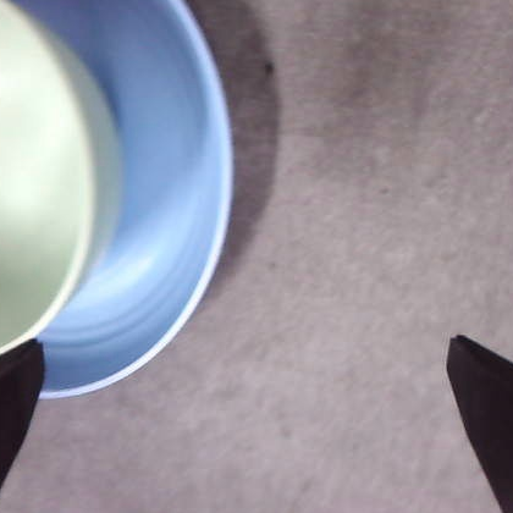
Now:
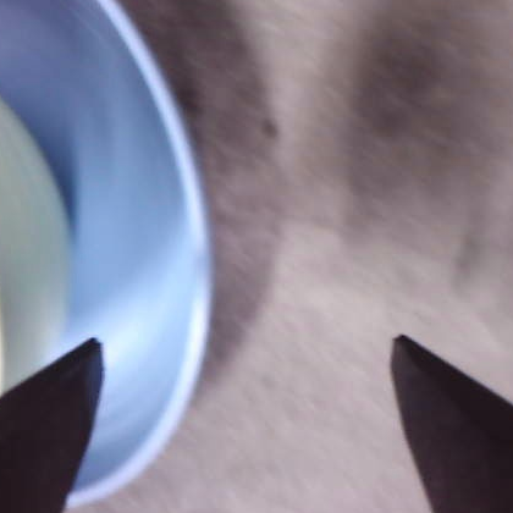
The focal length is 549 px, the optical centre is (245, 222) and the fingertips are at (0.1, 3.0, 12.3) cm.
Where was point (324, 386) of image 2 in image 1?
[316, 260]
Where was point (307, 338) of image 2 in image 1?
[301, 224]
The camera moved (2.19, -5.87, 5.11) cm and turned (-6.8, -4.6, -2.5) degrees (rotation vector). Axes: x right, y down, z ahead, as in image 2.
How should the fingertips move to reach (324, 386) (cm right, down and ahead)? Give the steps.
Same point in image 1: (316, 260)
Lens distortion: small
Corrected for the turn = (316, 260) rotated by (6.8, 4.6, 2.5) degrees = (361, 199)
Parallax in y = 199 - 386 = -187 px
Pixels from centre = 199 - 222 = -23 px
Depth = (focal length * move down - pixels from centre * move ahead) / parallax = (549 * (-5.87) - (-23) * 5.11) / (-187) = (-3222.63 - (-117.53)) / (-187) = -3105.1 / (-187) = 16.6 cm
Right of the camera = (x - centre x) * depth / focal length = (324 - 245) * 16.6 / 549 = 2.4 cm
Down from the camera = (y - centre y) * depth / focal length = (386 - 222) * 16.6 / 549 = 5.0 cm
Offset = (right, down, depth) - fingertips = (2.4, 5.0, 16.6) - (0.1, 3.0, 12.3) = (2.3, 2.0, 4.3) cm
Between the fingers? no
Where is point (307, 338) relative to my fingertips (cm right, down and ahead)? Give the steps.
Same point in image 1: (301, 224)
Lens distortion: small
Corrected for the turn = (301, 224) rotated by (6.8, 4.6, 2.5) degrees = (348, 162)
Parallax in y = 162 - 338 = -176 px
Pixels from centre = 162 - 222 = -60 px
Depth = (focal length * move down - pixels from centre * move ahead) / parallax = (549 * (-5.87) - (-60) * 5.11) / (-176) = (-3222.63 - (-306.6)) / (-176) = -2916.03 / (-176) = 16.6 cm
Right of the camera = (x - centre x) * depth / focal length = (307 - 245) * 16.6 / 549 = 1.9 cm
Down from the camera = (y - centre y) * depth / focal length = (338 - 222) * 16.6 / 549 = 3.5 cm
Offset = (right, down, depth) - fingertips = (1.9, 3.5, 16.6) - (0.1, 3.0, 12.3) = (1.8, 0.5, 4.3) cm
Between the fingers? no
